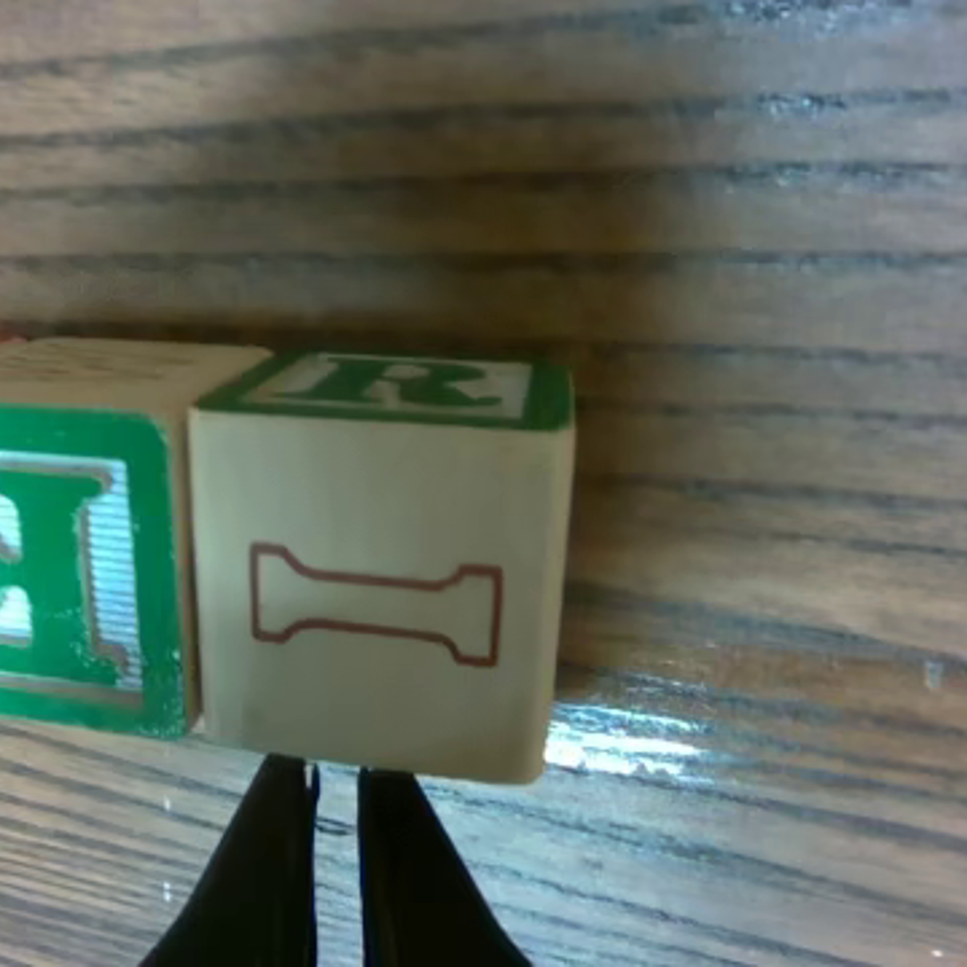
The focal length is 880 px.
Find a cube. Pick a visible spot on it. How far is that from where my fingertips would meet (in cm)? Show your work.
Where the fingertips would meet: at (361, 800), depth ≈ 9.5 cm
Cube: at (380, 460), depth ≈ 6.7 cm
Forward = object depth − fingertip depth = 6.7 − 9.5 = -2.8 cm
Right of the fingertips ≈ 0.2 cm
Down from the fingertips ≈ -3.6 cm
Distance = √(forward² + right² + down²) = √((-2.8)² + 0.2² + (-3.6)²) = 4.6 cm
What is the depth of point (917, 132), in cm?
7.7
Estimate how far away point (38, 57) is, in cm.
9.1
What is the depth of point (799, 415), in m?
0.086
